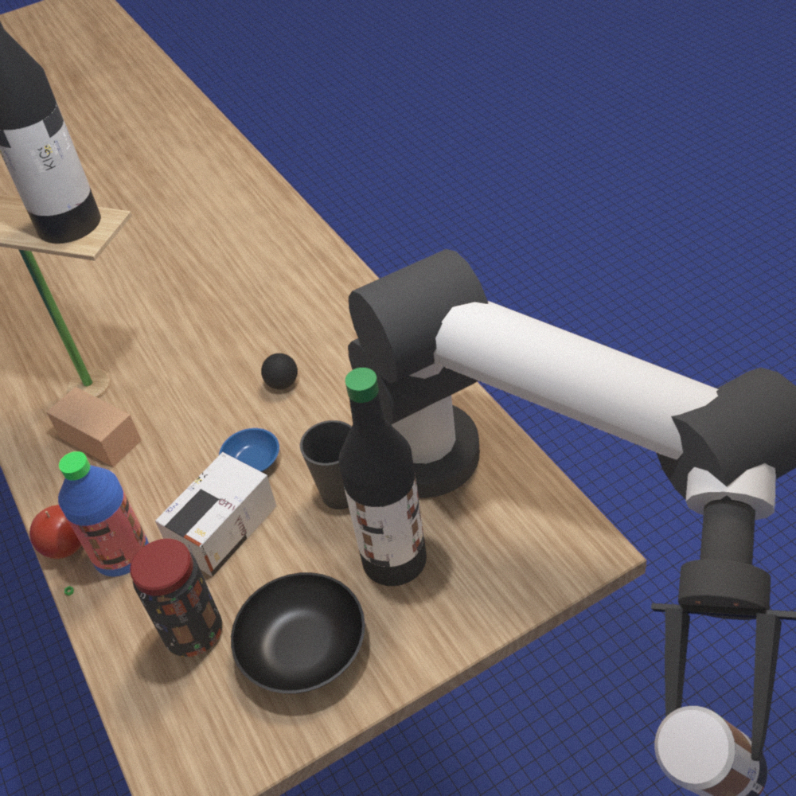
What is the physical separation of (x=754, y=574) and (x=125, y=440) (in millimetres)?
797

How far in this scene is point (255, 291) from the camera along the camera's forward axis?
1516 mm

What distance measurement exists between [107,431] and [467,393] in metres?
0.470

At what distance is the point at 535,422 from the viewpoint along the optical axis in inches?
86.30

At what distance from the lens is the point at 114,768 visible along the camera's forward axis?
5.728ft

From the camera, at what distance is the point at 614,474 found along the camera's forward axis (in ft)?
6.800

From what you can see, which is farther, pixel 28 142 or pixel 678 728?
pixel 28 142

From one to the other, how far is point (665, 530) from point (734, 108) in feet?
5.122

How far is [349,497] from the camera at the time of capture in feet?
3.409

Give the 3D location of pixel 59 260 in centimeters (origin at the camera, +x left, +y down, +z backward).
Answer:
(55.2, -22.4, -162.2)

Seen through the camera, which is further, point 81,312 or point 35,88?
point 81,312

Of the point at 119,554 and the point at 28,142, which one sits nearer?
the point at 28,142

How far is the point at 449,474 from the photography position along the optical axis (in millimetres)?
1193

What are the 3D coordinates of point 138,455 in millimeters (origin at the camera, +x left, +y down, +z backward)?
(342, 76, -1311)

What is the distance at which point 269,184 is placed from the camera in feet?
5.608

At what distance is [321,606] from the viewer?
1.116 m

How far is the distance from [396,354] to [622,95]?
7.705 feet
